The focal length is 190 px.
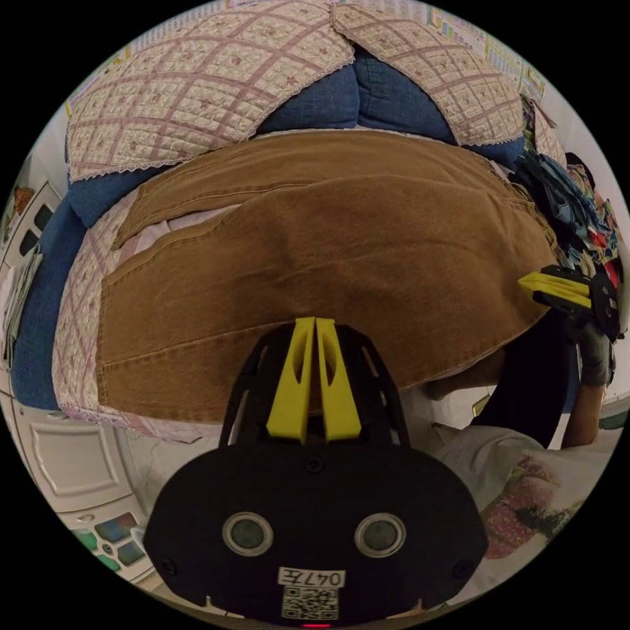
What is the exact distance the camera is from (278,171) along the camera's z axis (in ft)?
1.369

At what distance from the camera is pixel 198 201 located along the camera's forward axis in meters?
0.398

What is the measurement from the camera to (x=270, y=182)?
1.317 ft

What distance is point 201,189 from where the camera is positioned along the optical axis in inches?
16.44

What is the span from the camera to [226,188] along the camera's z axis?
1.331ft

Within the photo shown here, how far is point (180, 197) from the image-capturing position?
1.372 ft

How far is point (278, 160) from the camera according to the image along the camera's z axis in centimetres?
43.8

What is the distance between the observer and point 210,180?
429 mm
